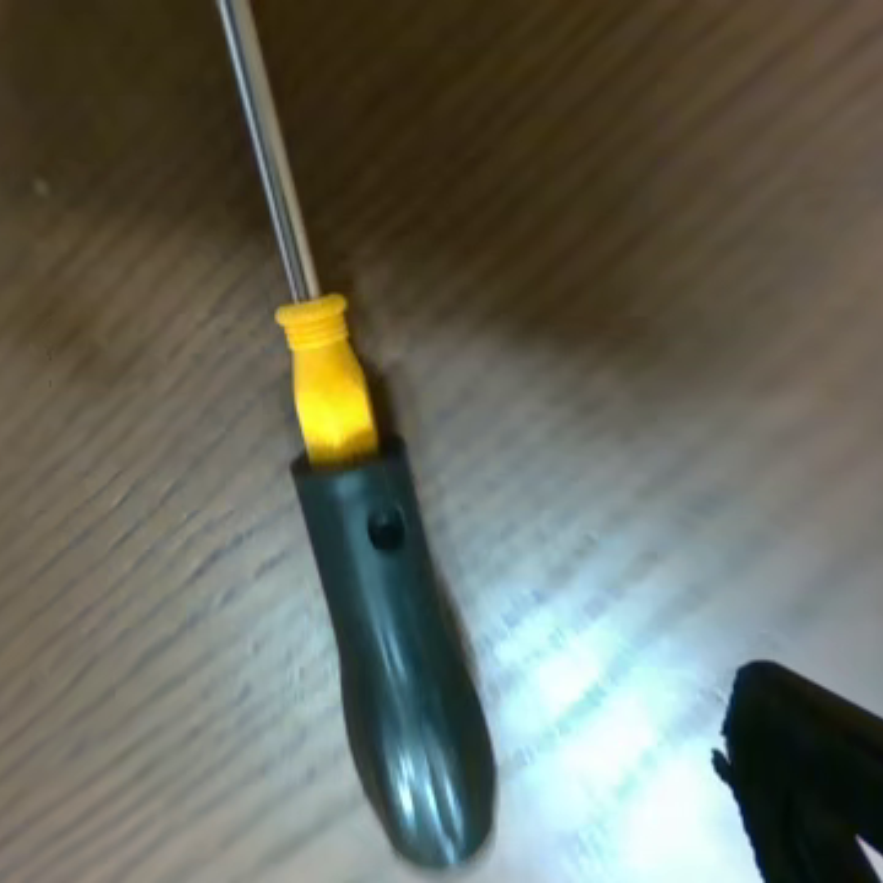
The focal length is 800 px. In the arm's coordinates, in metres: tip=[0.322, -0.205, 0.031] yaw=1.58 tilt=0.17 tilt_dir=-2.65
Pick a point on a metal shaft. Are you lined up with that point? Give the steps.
Metal shaft: at (241, 64)
Where the gripper would land: (350, 621)
Gap right in the picture ~ -0.016 m
Gap up in the picture ~ 0.079 m
Picture right, in the arm's axes = (cos(yaw), sin(yaw)) = (cos(1.58), sin(1.58)) = (-0.009, 1.000)
Picture up, in the arm's axes = (-sin(yaw), cos(yaw)) = (-1.000, -0.009)
Move = gap right * picture right + gap up * picture up = -0.016 * (-0.009, 1.000) + 0.079 * (-1.000, -0.009) = (-0.079, -0.017) m
Goal = tip + move = (0.322, -0.205) + (-0.079, -0.017) = (0.243, -0.222) m
Distance to move = sqrt((-0.079)**2 + (-0.017)**2) = 0.081 m
Lined up (within 0.02 m)? 0.081 >= 0.02, so no
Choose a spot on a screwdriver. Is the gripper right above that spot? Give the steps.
Screwdriver: at (410, 700)
Where the gripper would land: (350, 621)
Gap right in the picture ~ 0.010 m
Gap up in the picture ~ -0.013 m
Picture right, in the arm's axes = (cos(yaw), sin(yaw)) = (cos(1.58), sin(1.58)) = (-0.009, 1.000)
Picture up, in the arm's axes = (-sin(yaw), cos(yaw)) = (-1.000, -0.009)
Move = gap right * picture right + gap up * picture up = 0.010 * (-0.009, 1.000) + (-0.013) * (-1.000, -0.009) = (0.013, 0.010) m
Goal = tip + move = (0.322, -0.205) + (0.013, 0.010) = (0.335, -0.195) m
Distance to move = sqrt(0.013**2 + 0.010**2) = 0.016 m
Lined up (within 0.02 m)? 0.016 < 0.02, so yes
